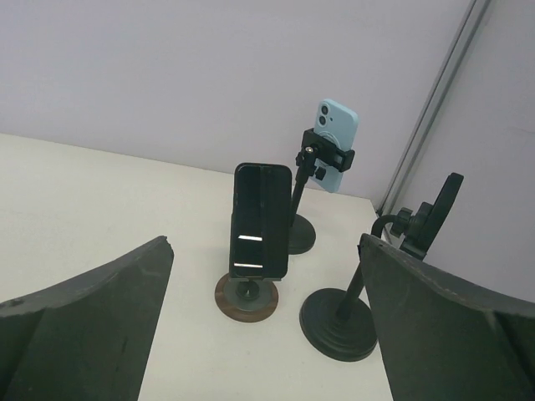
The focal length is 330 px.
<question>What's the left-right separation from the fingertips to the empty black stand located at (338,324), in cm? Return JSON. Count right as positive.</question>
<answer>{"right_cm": 9.7}</answer>
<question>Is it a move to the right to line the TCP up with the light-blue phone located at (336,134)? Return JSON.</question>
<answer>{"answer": true}</answer>
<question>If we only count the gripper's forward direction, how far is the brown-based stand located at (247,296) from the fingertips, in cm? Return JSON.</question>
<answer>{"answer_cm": 11.0}</answer>
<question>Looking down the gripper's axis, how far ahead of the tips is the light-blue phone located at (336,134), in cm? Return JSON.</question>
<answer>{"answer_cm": 32.8}</answer>
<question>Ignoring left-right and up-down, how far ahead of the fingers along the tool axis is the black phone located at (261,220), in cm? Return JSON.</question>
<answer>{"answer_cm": 17.1}</answer>
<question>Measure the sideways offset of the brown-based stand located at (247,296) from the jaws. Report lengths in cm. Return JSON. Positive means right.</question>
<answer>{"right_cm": -2.9}</answer>
